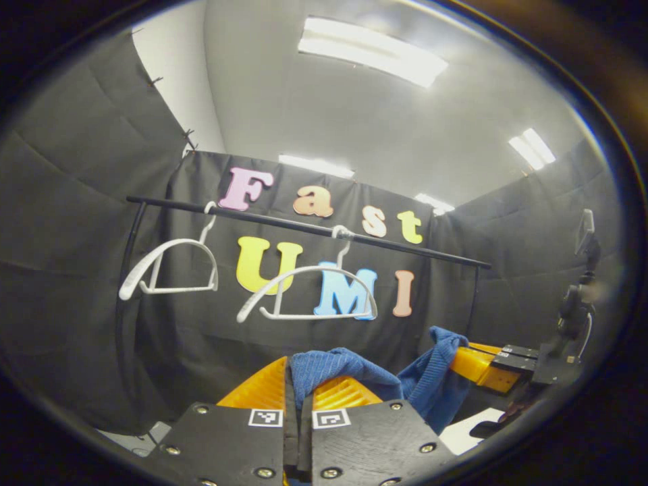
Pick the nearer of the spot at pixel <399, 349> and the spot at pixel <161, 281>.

The spot at pixel <161, 281>

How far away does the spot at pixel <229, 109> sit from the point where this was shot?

Roughly 202 cm

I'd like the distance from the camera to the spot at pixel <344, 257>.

Roughly 109 cm

